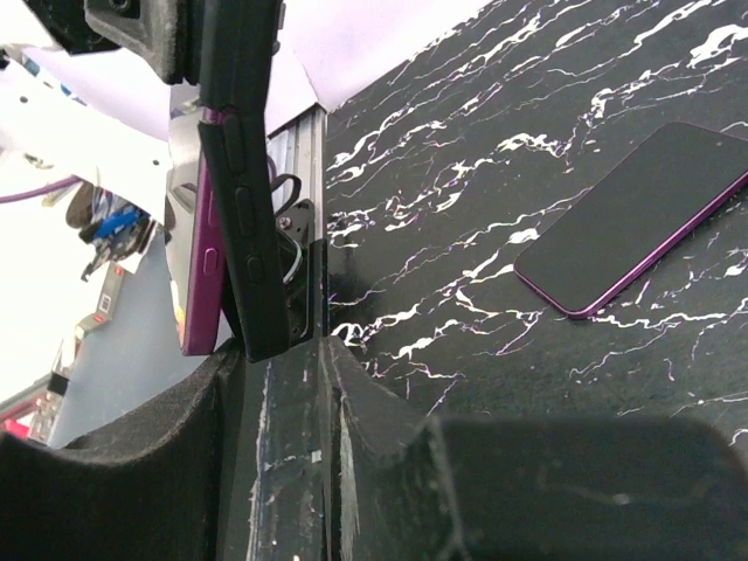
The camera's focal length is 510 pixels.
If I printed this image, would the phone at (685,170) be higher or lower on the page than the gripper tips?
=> higher
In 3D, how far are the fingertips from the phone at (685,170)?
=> 31.2 cm
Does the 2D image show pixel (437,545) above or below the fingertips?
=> below
